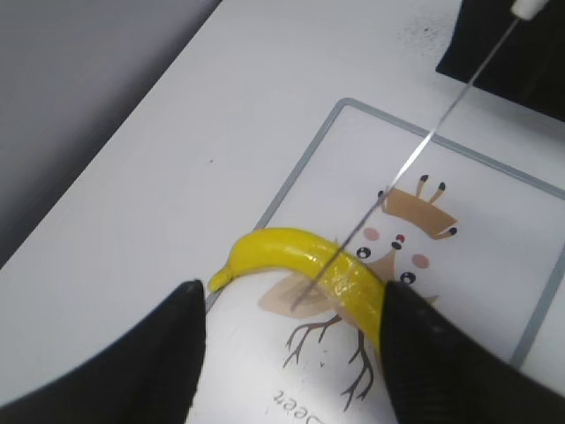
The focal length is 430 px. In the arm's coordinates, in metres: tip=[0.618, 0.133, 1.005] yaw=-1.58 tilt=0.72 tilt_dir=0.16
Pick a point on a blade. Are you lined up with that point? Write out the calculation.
Blade: at (389, 190)
Spot straight below the gripper: (329, 341)
Offset right in the picture ≈ 0.052 m
Offset up in the picture ≈ 0.116 m
Picture right, in the arm's axes = (cos(yaw), sin(yaw)) = (cos(-1.58), sin(-1.58)) = (-0.009, -1.000)
Picture up, in the arm's axes = (-sin(yaw), cos(yaw)) = (1.000, -0.009)
Move = offset right × picture right + offset up × picture up = 0.052 × (-0.009, -1.000) + 0.116 × (1.000, -0.009) = (0.116, -0.053) m
New position = tip + move = (0.618, 0.133) + (0.116, -0.053) = (0.734, 0.080) m
Length of the move = √(0.116² + (-0.053)²) = 0.128 m
Lined up (within 0.02 m)? 0.128 ≥ 0.02, so no
